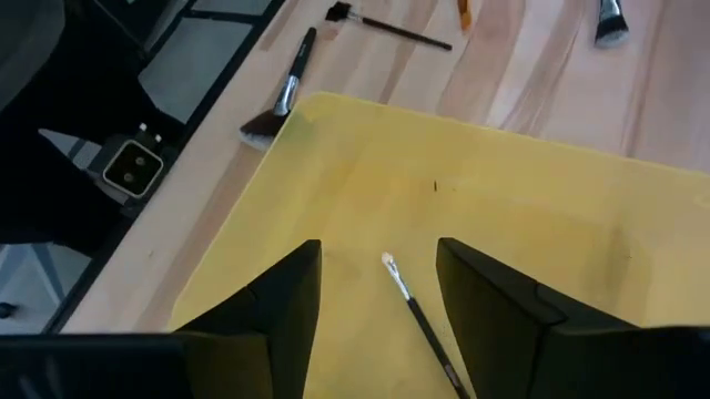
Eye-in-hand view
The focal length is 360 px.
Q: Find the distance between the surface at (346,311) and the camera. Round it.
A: approx. 0.25m
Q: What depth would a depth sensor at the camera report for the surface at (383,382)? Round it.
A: approx. 0.23m
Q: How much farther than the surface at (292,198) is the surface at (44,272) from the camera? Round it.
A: approx. 1.17m
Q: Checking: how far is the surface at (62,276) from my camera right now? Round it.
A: approx. 1.43m
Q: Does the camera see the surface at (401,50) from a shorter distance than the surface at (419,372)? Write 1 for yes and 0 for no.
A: 0
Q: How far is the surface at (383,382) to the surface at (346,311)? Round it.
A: approx. 0.05m
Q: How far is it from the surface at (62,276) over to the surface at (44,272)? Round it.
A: approx. 0.11m
